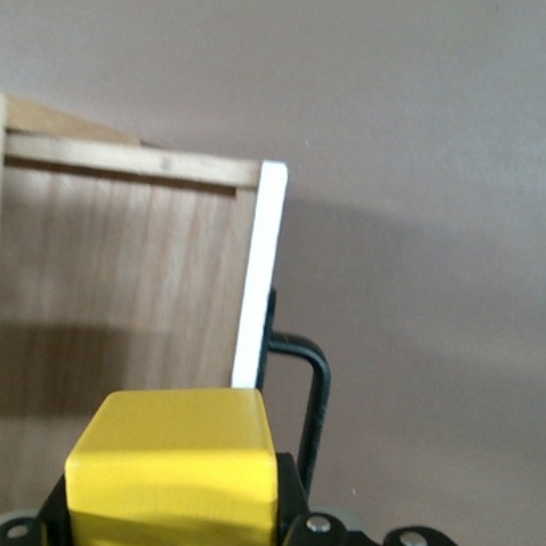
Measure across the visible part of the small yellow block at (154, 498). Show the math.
Physical size ≈ 5.0 cm
Opposite edges: (67, 498), (276, 498)
Size in the image = 276 - 67 = 209 px
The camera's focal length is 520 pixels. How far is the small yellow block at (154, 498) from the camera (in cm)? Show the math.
Distance from the camera = focal length * physical size / size in the image = 520 * 5.0 / 209 = 12.4 cm
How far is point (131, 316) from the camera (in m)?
0.265
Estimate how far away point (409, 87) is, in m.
0.347
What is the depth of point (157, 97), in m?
0.364
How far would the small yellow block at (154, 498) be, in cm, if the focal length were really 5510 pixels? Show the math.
Distance from the camera = focal length * physical size / size in the image = 5510 * 5.0 / 209 = 131.8 cm
